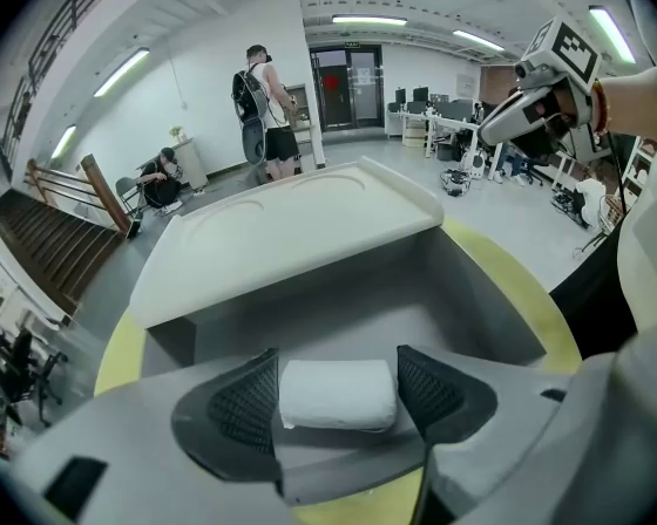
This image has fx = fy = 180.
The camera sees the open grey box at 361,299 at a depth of 6.0 in.
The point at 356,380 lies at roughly 2.9 in from the camera.
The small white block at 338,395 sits 2.8 in from the camera.
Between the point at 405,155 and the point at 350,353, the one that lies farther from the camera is the point at 405,155.
